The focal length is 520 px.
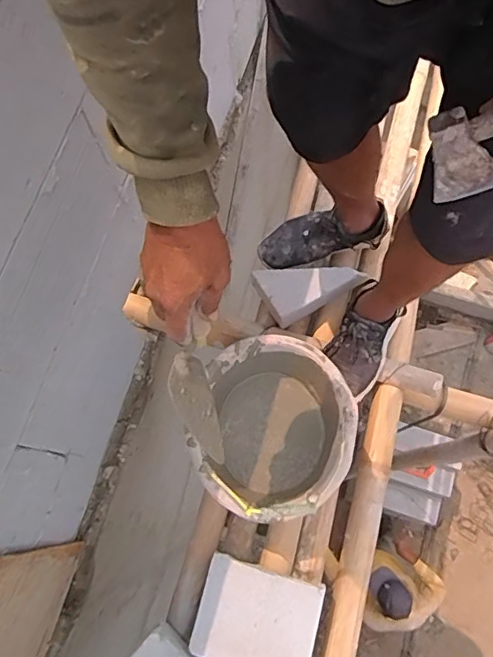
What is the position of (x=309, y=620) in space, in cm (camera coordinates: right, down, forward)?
(10.5, 48.5, 86.4)

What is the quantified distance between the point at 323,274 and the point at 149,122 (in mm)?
706

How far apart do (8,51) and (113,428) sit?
2.595 feet

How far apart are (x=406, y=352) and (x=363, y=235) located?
0.26 m

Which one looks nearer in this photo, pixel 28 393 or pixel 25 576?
pixel 28 393

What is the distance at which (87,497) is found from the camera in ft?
3.52

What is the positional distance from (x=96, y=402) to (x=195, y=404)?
442 mm

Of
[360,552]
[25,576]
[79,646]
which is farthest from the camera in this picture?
[79,646]

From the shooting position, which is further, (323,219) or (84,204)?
(323,219)

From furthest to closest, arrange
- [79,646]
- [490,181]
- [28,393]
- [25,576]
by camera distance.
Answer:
[79,646]
[25,576]
[28,393]
[490,181]

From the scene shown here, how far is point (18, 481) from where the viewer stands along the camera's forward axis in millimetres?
758

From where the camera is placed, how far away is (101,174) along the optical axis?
0.76 metres

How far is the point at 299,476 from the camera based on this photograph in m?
0.92

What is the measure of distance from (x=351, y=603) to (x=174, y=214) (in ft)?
2.72

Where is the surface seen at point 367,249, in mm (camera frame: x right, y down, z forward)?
(271, -177, 1167)

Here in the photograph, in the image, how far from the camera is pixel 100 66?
1.255ft

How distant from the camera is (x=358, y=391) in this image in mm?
1033

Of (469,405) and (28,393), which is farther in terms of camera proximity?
(469,405)

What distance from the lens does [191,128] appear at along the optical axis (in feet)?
1.36

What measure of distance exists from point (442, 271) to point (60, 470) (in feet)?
2.34

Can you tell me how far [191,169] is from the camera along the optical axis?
42.6 centimetres

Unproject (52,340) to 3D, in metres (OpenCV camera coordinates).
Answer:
(-0.278, 0.017, 0.745)

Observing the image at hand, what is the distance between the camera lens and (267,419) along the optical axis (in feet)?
3.18
